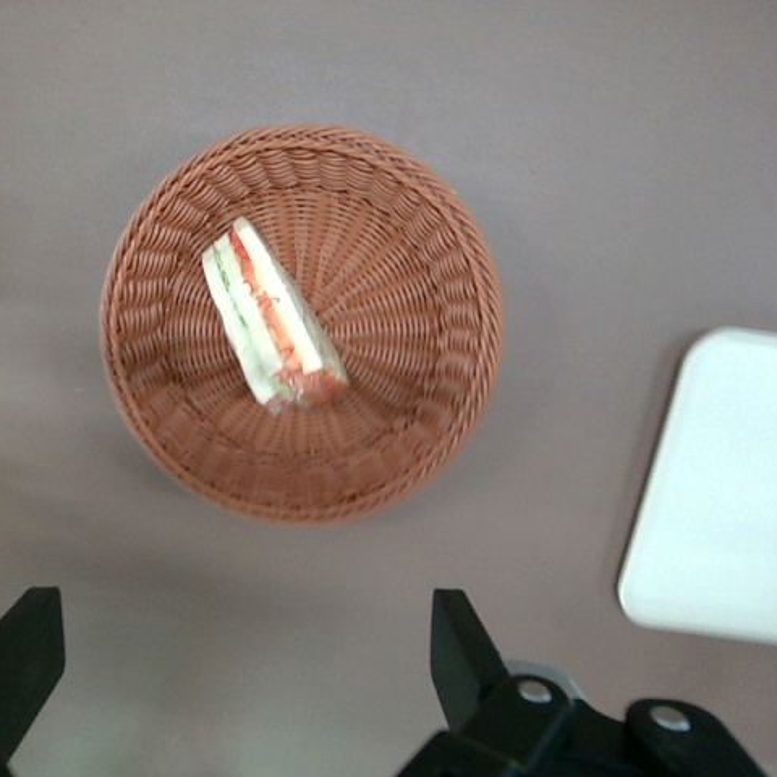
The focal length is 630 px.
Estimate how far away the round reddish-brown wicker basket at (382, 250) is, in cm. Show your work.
Actual size ~ 29.1 cm
Edge pixels: (101, 324), (501, 324)
Apparent size = 501 - 101 = 400 px
Depth = focal length * actual size / apparent size = 630 * 29.1 / 400 = 45.8 cm
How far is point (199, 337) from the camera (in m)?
0.504
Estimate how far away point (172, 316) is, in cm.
50.2
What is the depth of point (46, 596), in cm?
14.0
